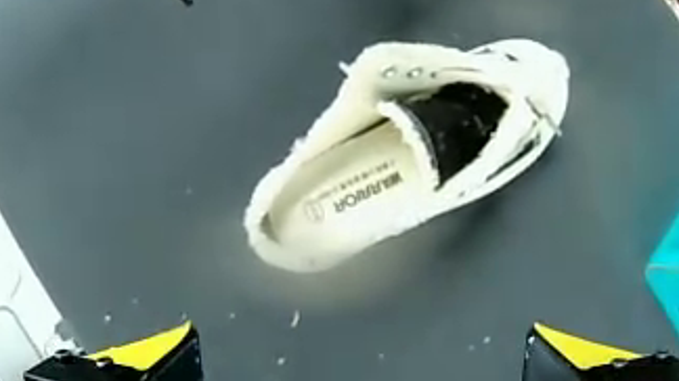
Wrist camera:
How much jaw opening does the shoe at <428, 128> require?
0.099 metres

